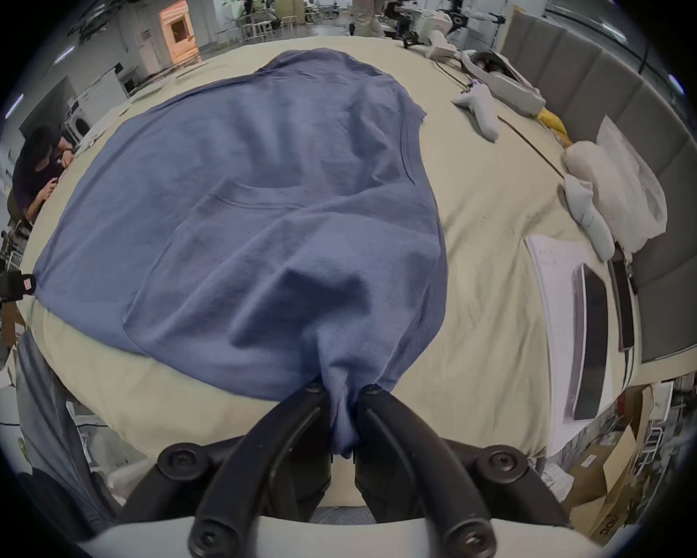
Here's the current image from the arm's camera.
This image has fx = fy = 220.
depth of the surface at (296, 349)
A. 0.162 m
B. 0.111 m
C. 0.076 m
B
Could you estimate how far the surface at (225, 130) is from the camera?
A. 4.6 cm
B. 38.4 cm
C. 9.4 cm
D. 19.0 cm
D
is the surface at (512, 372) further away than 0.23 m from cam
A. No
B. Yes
A
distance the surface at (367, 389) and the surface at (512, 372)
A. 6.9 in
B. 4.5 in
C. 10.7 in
B
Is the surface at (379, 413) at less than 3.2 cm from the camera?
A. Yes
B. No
B
